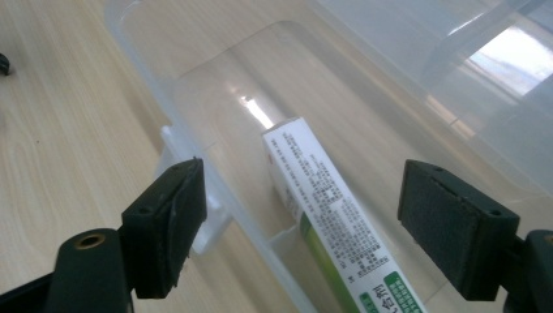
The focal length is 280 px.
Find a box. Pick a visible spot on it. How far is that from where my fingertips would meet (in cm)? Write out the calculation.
Where the fingertips would meet: pixel (298, 172), depth ≈ 11.2 cm
Box: pixel (320, 196), depth ≈ 14.7 cm
Ahead = object depth - fingertip depth = 14.7 - 11.2 = 3.5 cm
Right of the fingertips ≈ 1.4 cm
Down from the fingertips ≈ 1.4 cm
Total distance = √(ahead² + right² + down²) = √(3.5² + 1.4² + 1.4²) = 4.0 cm
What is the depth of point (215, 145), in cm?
27.0
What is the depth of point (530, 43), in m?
0.302
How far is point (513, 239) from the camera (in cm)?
6.6
